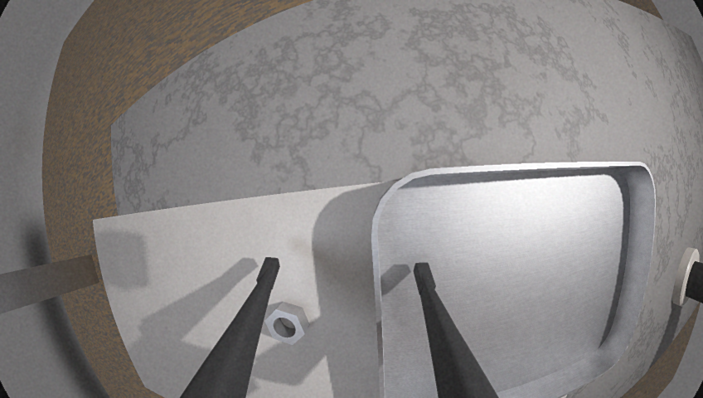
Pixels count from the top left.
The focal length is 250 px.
the nut at (x=284, y=330) camera range:
156 mm
the spot at pixel (x=400, y=162) z distance from camera:
150 mm
the spot at pixel (x=146, y=138) camera depth:
174 mm
the tray at (x=515, y=271) depth (from camera):
139 mm
direct distance the nut at (x=284, y=330)–the spot at pixel (x=146, y=138):
215 mm
depth of the spot at pixel (x=206, y=4):
1087 mm
the spot at pixel (x=395, y=115) depth estimate:
149 mm
depth of the spot at pixel (x=191, y=261):
169 mm
